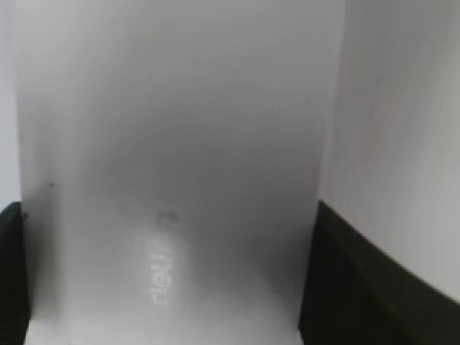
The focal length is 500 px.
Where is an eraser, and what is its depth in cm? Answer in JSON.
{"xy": [176, 84], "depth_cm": 9.3}
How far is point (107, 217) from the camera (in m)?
0.10
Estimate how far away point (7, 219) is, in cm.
10.5
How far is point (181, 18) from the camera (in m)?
0.09
